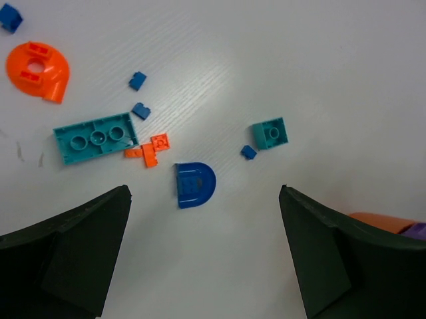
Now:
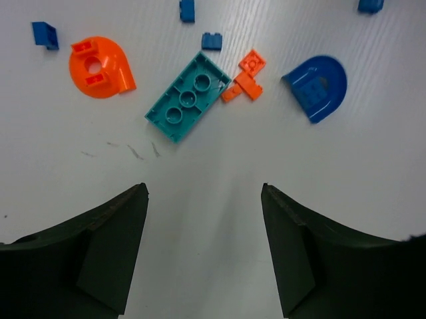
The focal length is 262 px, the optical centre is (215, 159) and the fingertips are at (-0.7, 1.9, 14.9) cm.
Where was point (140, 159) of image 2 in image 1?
[21, 160]
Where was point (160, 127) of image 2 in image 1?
[60, 144]
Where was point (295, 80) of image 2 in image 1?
[182, 170]
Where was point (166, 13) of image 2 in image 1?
[121, 72]
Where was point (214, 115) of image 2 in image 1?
[111, 161]
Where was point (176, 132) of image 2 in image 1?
[71, 156]
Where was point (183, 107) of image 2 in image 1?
[90, 141]
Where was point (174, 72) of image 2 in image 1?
[99, 113]
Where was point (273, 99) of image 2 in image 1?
[161, 175]
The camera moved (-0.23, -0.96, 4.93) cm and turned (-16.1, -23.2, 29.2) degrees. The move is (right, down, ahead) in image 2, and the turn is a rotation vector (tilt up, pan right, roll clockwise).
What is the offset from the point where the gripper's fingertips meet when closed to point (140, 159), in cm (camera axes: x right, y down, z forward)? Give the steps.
In image 1: (21, 160)
Lens distortion: small, but the point shifts too little to triangulate reliably
Depth ≈ 22.2 cm
Right of the camera = (x − centre x) × depth / focal length = (140 − 215) × 22.2 / 262 = -6.4 cm
Down from the camera = (y − centre y) × depth / focal length = (159 − 159) × 22.2 / 262 = 0.0 cm
From the fingertips = (right, down, depth) − fingertips = (-6.4, 0.0, 22.2) − (-0.7, 1.9, 14.9) = (-5.7, -1.9, 7.3) cm
Between the fingers? no
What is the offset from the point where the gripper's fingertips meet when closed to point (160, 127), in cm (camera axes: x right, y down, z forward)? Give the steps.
In image 1: (60, 144)
Lens distortion: small
Corrected for the turn = (60, 144) rotated by (16.1, 23.2, -29.2) degrees = (169, 122)
Disparity in x = 169 − 160 = 9 px, too small to triangulate
Depth ≈ 20.1 cm
Right of the camera = (x − centre x) × depth / focal length = (160 − 215) × 20.1 / 262 = -4.2 cm
Down from the camera = (y − centre y) × depth / focal length = (127 − 159) × 20.1 / 262 = -2.5 cm
From the fingertips = (right, down, depth) − fingertips = (-4.2, -2.5, 20.1) − (-0.7, 1.9, 14.9) = (-3.5, -4.4, 5.2) cm
Between the fingers? no
